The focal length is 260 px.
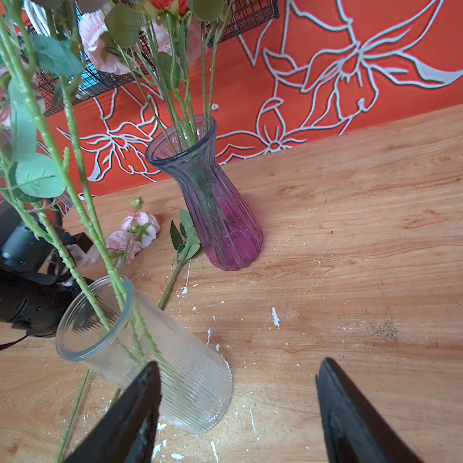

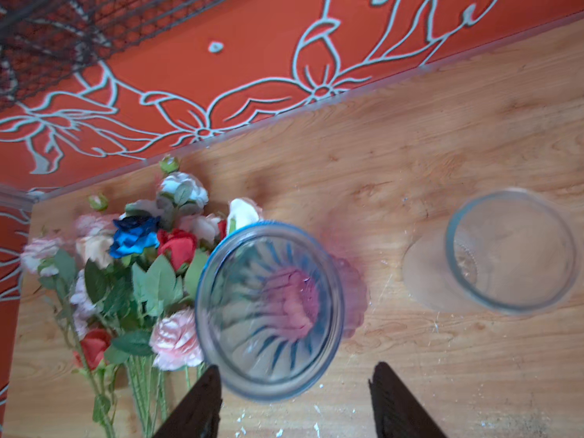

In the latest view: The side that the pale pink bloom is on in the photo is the left.
